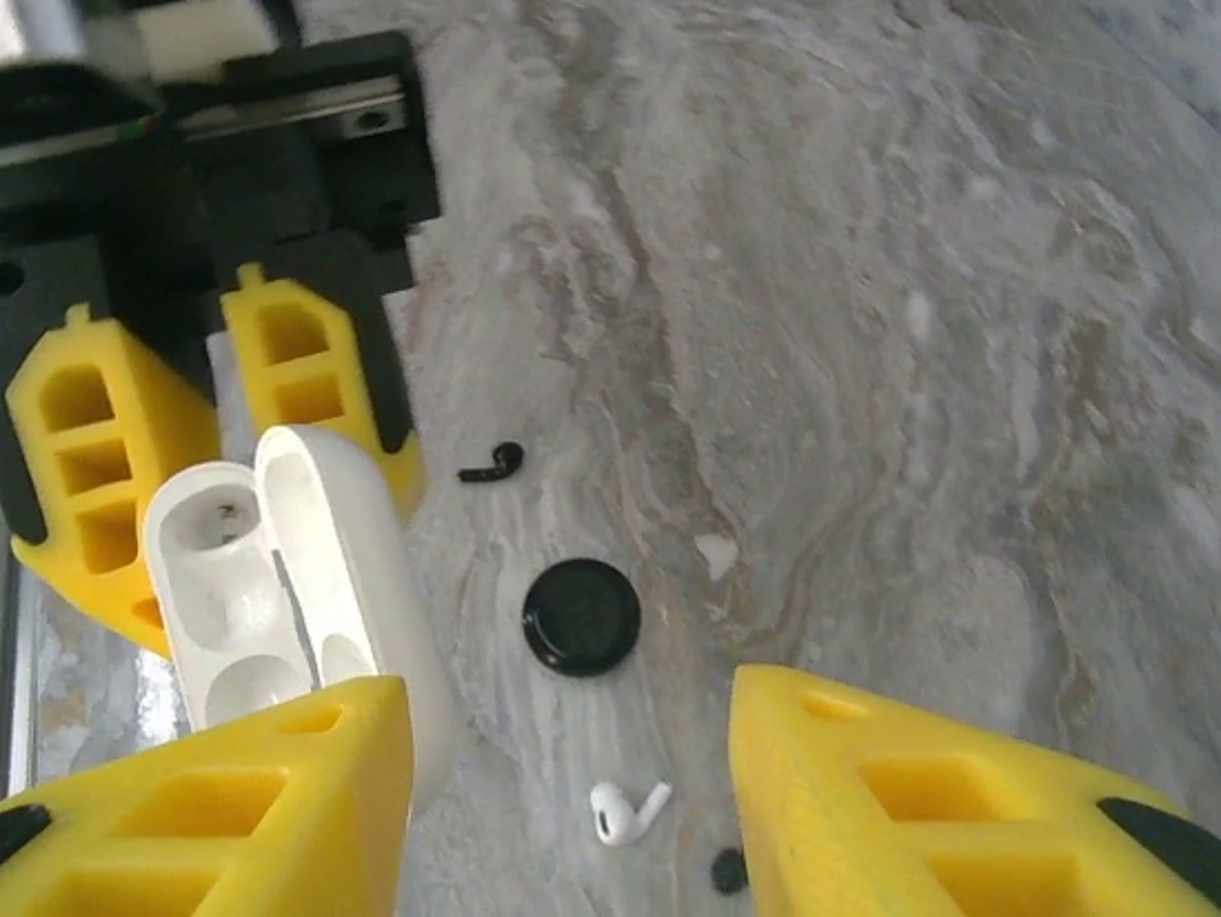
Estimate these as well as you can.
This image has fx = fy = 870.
Scrolling through this picture from its lower end, which of the white earbud seen at (627, 811) or the black earbud seen at (493, 462) do you come across first?
The white earbud
Suppose the black earbud seen at (493, 462) leans over sideways onto the white fleck. Which side of the black earbud seen at (493, 462) should be propped, right or left, camera's view?
Right
Rotate the picture so its left edge becomes the top. Is the white fleck now below or above the black earbud seen at (493, 462)?
Below
